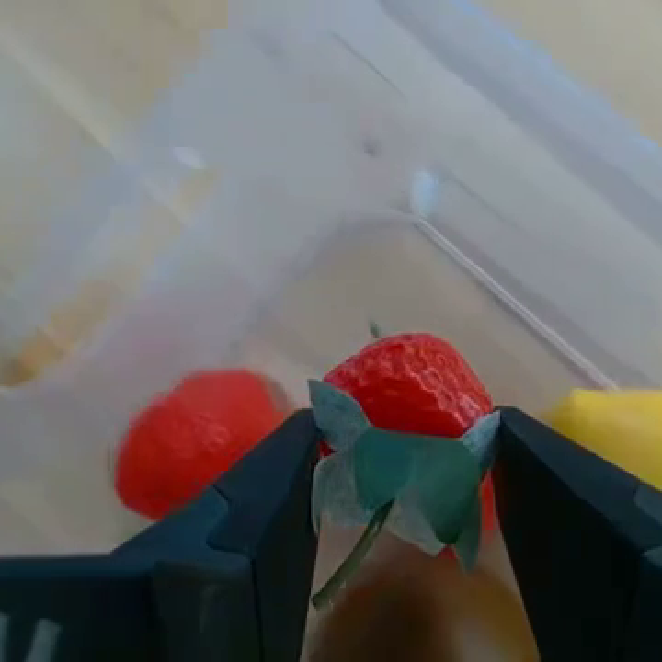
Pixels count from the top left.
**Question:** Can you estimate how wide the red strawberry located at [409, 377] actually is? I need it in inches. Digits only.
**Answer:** 0.9

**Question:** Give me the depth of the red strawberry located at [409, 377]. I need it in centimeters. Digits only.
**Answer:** 9.8

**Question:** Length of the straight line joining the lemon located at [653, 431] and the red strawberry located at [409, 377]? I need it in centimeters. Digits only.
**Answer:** 6.2

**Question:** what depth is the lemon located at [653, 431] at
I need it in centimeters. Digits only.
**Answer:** 12.5

